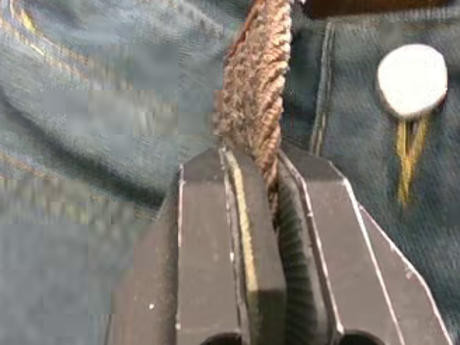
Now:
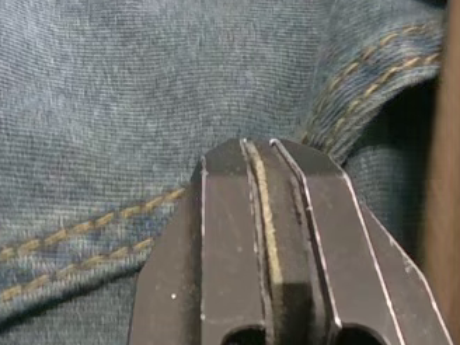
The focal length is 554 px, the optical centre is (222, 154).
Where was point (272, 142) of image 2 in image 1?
moved
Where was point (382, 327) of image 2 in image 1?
on the gripper
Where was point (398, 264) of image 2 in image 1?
on the gripper
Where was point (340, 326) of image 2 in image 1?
on the gripper
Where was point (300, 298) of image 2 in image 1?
on the gripper
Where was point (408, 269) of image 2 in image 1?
on the gripper
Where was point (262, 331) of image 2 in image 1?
on the gripper
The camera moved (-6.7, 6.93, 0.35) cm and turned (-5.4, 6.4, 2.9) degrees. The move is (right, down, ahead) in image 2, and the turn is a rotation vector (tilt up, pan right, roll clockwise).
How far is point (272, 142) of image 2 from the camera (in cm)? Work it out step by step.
Same point in image 1: it moved, so can't triangulate
Estimated depth ≈ 8.0 cm
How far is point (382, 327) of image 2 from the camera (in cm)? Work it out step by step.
Same point in image 1: it moves with the camera, so can't triangulate
Estimated depth ≈ 5.5 cm
